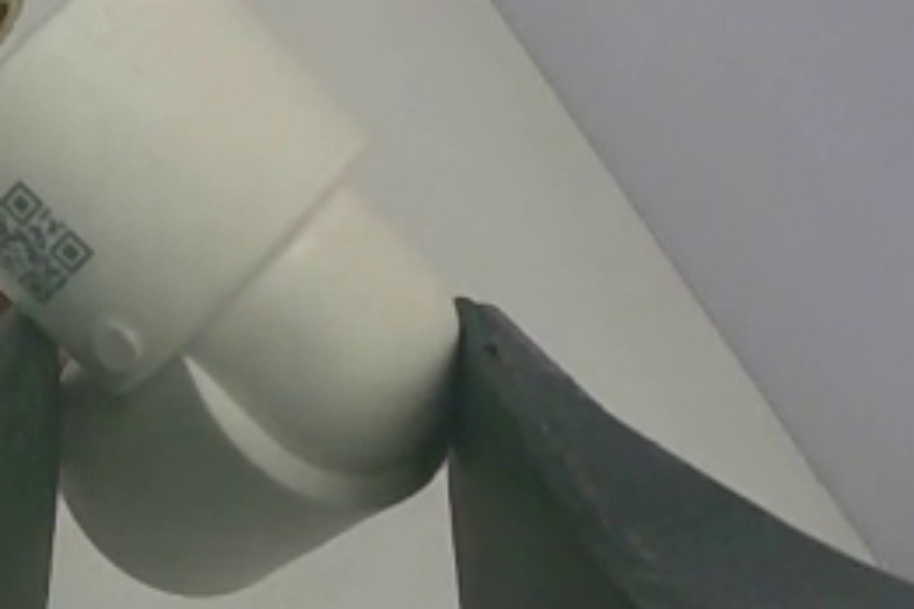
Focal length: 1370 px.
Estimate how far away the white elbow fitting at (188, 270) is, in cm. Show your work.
True span ≈ 5.8 cm
Edge pixels: (51, 19), (331, 533)
Span in pixels = √((331 − 51)² + (533 − 19)²) = 585 px
Distance = focal length × true span / span in pixels = 1370 × 5.8 / 585 = 13.6 cm
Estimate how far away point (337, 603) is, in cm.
49.9
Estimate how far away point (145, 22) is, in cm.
13.1
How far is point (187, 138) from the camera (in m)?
0.128
